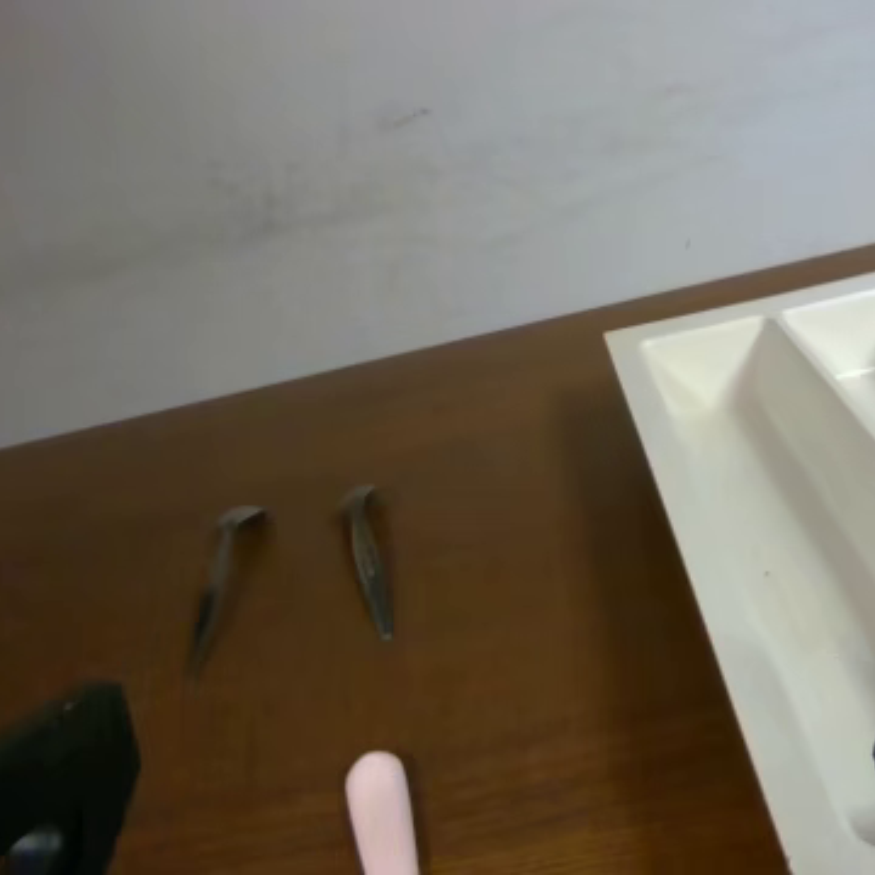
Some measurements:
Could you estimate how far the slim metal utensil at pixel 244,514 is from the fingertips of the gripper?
40.5 cm

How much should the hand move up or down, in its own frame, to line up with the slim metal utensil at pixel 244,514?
17.3 cm down

